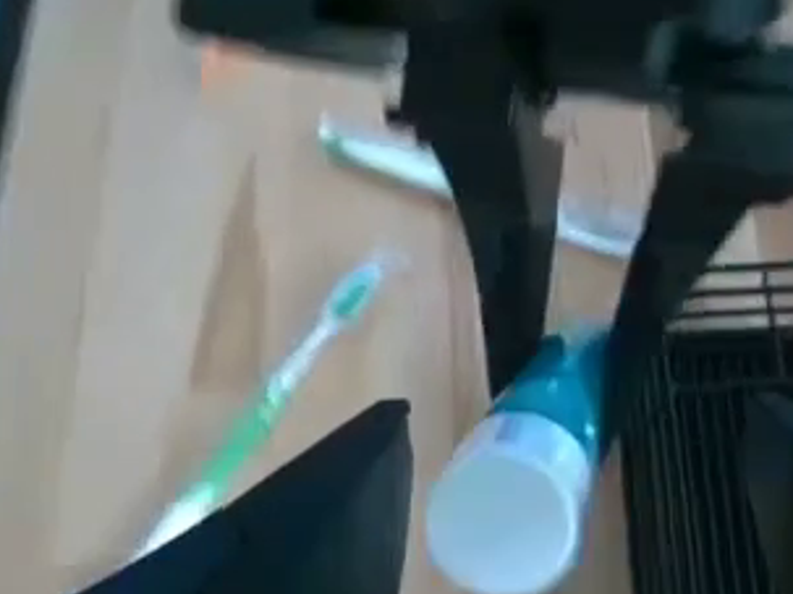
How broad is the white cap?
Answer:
2.1 cm.
